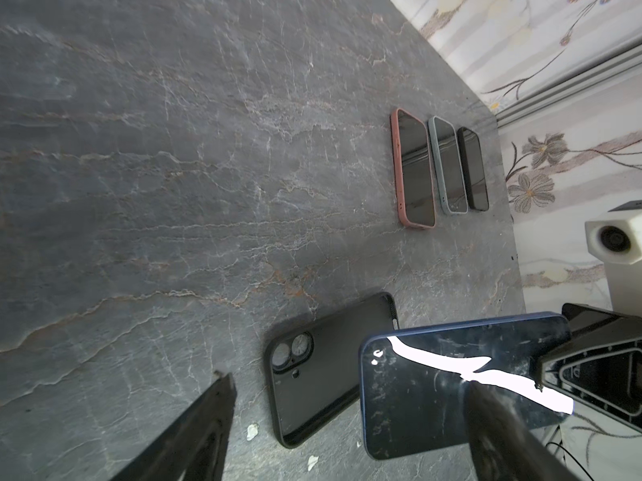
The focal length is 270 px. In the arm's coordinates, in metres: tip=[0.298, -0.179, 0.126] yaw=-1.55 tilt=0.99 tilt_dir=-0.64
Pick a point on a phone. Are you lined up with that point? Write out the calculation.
Phone: pixel (435, 387)
Spot straight below the gripper: (223, 356)
Error right in the image: about 0.093 m
Error up in the image: about -0.016 m
Image right, in the arm's axes = (cos(yaw), sin(yaw)) = (cos(-1.55), sin(-1.55)) = (0.021, -1.000)
Image up, in the arm's axes = (-sin(yaw), cos(yaw)) = (1.000, 0.021)
Move = error right * image right + error up * image up = 0.093 * (0.021, -1.000) + (-0.016) * (1.000, 0.021) = (-0.014, -0.093) m
New position = tip + move = (0.298, -0.179) + (-0.014, -0.093) = (0.284, -0.272) m
Distance to move = sqrt((-0.014)^2 + (-0.093)^2) = 0.094 m
Lined up (within 0.02 m)? 0.094 >= 0.02, so no
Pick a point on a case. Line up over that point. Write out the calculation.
Case: pixel (317, 366)
Spot straight below the gripper: (223, 356)
Error right in the image: about 0.077 m
Error up in the image: about -0.014 m
Image right, in the arm's axes = (cos(yaw), sin(yaw)) = (cos(-1.55), sin(-1.55)) = (0.021, -1.000)
Image up, in the arm's axes = (-sin(yaw), cos(yaw)) = (1.000, 0.021)
Move = error right * image right + error up * image up = 0.077 * (0.021, -1.000) + (-0.014) * (1.000, 0.021) = (-0.012, -0.077) m
New position = tip + move = (0.298, -0.179) + (-0.012, -0.077) = (0.286, -0.256) m
Distance to move = sqrt((-0.012)^2 + (-0.077)^2) = 0.078 m
Already lined up (within 0.02 m)? 0.078 >= 0.02, so no
